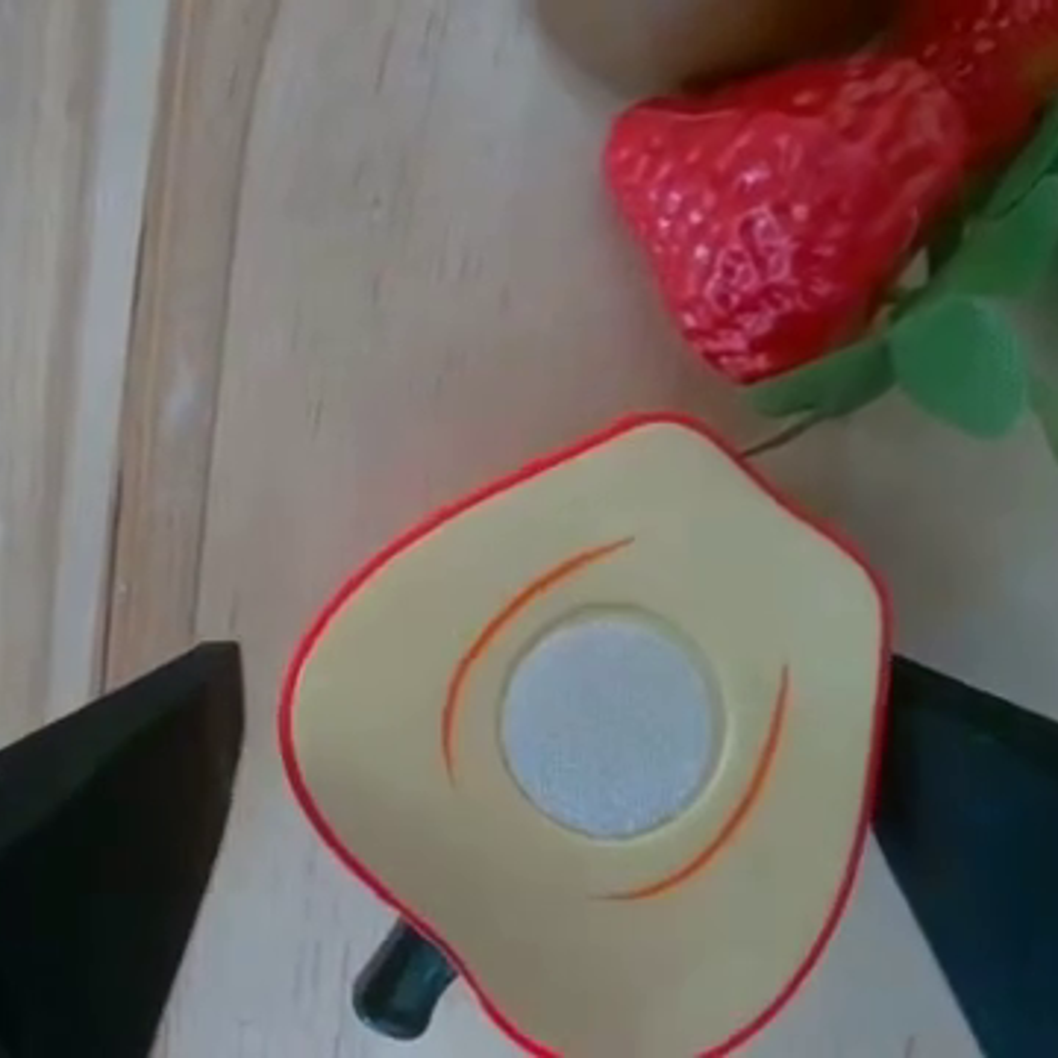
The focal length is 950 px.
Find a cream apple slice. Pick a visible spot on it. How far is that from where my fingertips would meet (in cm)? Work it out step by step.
Where the fingertips would meet: at (541, 701), depth: about 11.0 cm
Cream apple slice: at (589, 730), depth: about 9.0 cm
Forward = object depth - fingertip depth = 9.0 - 11.0 = -2.0 cm
Right of the fingertips: about 0.3 cm
Down from the fingertips: about -0.1 cm
Distance = sqrt(forward^2 + right^2 + down^2) = sqrt((-2.0)^2 + 0.3^2 + (-0.1)^2) = 2.0 cm
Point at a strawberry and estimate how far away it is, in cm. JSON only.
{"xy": [800, 192], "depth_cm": 8.5}
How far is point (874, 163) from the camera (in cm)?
8.5
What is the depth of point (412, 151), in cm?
11.4
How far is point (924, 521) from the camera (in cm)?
11.4
